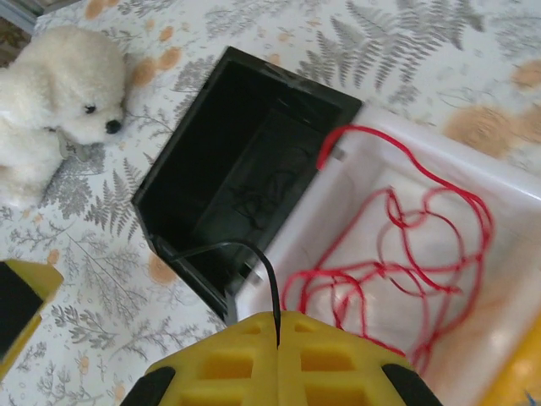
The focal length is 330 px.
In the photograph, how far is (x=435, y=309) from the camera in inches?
8.72

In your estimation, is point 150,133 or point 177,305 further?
point 150,133

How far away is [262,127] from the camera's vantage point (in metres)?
0.31

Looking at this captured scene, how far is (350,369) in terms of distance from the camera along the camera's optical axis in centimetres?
6.8

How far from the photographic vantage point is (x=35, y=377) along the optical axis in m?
0.37

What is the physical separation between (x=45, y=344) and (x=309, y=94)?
39.9 cm

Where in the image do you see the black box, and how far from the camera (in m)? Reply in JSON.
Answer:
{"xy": [245, 169], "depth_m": 0.307}

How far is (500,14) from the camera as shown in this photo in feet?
0.81

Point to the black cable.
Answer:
[254,249]

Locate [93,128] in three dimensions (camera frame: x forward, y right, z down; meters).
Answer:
(0.367, -0.201, -0.083)

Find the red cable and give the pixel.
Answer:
[439, 211]

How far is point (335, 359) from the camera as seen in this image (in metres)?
0.07

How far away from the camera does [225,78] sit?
0.25 meters

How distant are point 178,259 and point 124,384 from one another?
159mm

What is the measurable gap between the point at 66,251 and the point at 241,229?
9.47 inches

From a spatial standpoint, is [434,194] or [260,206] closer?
[434,194]

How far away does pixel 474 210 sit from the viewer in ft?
0.68

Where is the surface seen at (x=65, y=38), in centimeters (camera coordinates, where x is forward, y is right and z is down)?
(32.7, -20.8, -16.5)

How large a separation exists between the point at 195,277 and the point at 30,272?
105mm

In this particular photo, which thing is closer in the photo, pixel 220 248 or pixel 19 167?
pixel 220 248
